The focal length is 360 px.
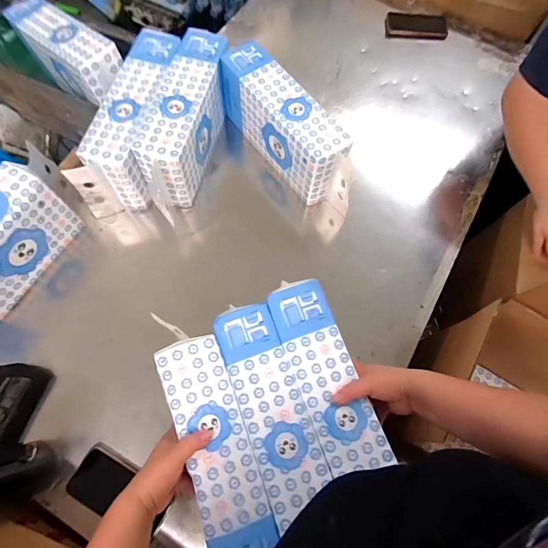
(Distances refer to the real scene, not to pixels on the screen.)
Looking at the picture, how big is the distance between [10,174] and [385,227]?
0.737m

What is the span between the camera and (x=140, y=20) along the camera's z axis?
182.2 centimetres

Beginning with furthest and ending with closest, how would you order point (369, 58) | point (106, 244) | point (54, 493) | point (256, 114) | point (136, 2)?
1. point (136, 2)
2. point (369, 58)
3. point (106, 244)
4. point (256, 114)
5. point (54, 493)

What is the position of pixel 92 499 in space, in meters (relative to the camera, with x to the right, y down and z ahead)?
(-0.295, 0.365, 0.582)

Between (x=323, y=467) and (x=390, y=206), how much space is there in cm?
61.1

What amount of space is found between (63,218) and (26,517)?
51.2cm

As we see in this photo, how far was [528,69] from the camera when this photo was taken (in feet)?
2.220

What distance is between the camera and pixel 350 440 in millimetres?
483

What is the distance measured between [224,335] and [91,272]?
1.485 feet

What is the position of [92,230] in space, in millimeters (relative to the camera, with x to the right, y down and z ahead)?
(-400, -96, 791)

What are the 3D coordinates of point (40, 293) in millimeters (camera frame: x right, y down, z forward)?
(-479, 39, 735)

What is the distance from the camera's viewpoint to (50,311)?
74.3 cm

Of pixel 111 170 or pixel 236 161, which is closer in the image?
pixel 111 170

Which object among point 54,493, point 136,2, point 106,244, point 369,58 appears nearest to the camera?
point 54,493

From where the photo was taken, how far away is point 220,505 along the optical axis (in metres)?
0.452

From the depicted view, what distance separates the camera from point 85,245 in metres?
0.793

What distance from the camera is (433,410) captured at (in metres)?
0.475

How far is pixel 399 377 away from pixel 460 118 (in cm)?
72.5

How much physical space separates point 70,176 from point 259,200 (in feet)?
1.481

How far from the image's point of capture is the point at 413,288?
754 mm

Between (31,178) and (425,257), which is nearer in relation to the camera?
(31,178)

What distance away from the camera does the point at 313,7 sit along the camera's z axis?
1.328m

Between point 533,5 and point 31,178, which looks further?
point 533,5
